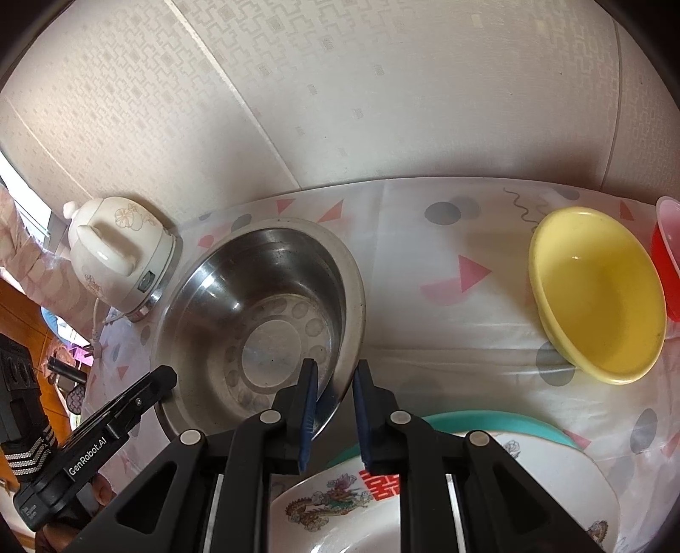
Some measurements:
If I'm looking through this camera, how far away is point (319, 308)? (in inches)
Point (319, 308) lies at roughly 7 inches from the camera.

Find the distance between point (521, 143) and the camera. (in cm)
Point (521, 143) has a depth from the camera of 18 centimetres.

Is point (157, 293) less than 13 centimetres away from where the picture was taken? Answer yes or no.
no

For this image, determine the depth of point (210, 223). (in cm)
The range from the camera to point (210, 223) is 33 centimetres.

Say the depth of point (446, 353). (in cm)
Seen from the camera, point (446, 353) lies at a depth of 15 centimetres.

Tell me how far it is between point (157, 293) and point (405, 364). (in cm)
As the crow flies, point (157, 293) to point (405, 364) is 32 centimetres.

